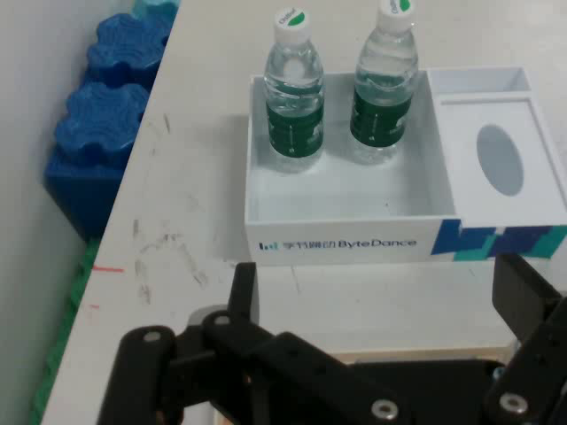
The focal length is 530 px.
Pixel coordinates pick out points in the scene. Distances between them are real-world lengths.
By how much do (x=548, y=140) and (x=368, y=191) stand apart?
0.599 feet

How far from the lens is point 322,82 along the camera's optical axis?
0.520 meters

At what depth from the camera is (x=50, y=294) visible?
30.74 inches

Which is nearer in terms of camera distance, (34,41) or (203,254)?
(203,254)

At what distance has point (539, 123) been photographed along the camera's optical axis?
535 millimetres

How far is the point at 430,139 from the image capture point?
57.1 cm

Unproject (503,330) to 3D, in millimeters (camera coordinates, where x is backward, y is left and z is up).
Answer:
(-495, -201, -109)

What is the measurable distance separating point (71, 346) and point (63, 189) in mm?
308

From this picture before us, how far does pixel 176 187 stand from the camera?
1.993 ft

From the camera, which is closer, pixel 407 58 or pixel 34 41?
pixel 407 58

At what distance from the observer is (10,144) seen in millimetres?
662

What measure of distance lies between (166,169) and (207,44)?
22.4 centimetres

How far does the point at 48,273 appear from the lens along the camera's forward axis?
77.3 cm

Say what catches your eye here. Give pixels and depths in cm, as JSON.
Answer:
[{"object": "white box", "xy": [345, 243], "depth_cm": 50.6}]

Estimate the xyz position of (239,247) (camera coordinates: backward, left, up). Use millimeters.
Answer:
(-558, 46, -37)

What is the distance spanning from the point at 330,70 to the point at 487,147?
10.19 inches

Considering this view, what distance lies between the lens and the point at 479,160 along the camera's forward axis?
1.698 ft

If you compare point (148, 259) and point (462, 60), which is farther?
point (462, 60)
